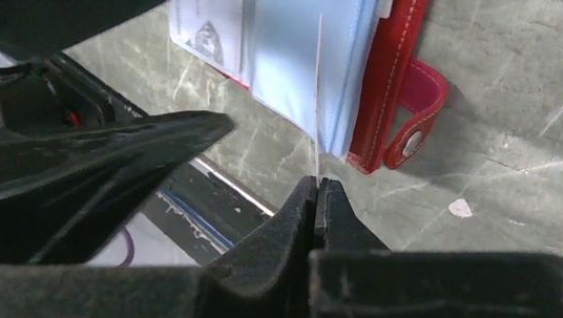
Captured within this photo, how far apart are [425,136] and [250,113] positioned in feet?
0.38

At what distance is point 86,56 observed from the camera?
41.0cm

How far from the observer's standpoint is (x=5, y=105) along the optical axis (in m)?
0.43

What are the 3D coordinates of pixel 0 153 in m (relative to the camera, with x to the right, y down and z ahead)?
(-0.074, -0.002, 0.130)

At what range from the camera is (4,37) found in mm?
193

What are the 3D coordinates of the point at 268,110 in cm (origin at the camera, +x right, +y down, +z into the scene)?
(-0.6, -2.6, 25.0)

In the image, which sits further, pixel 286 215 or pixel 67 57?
pixel 67 57

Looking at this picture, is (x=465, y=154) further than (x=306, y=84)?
No

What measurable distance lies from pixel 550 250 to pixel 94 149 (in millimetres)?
160

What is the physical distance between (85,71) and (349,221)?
1.253 feet

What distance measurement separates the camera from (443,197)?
187 millimetres

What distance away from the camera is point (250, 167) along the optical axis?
289 millimetres

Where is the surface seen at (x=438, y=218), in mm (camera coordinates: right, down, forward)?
(69, 26, 194)

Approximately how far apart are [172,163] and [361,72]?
79 mm

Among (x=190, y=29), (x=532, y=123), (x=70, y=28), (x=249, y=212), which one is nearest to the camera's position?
(x=532, y=123)

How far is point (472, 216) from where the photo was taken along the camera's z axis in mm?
180

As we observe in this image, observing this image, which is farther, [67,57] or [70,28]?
[67,57]

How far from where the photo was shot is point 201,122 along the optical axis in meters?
0.16

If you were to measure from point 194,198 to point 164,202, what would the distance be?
43 millimetres

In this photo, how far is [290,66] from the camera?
206mm

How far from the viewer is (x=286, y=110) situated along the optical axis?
0.22m

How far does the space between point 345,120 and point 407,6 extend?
0.178 ft

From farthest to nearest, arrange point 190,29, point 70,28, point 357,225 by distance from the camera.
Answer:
point 190,29 → point 70,28 → point 357,225
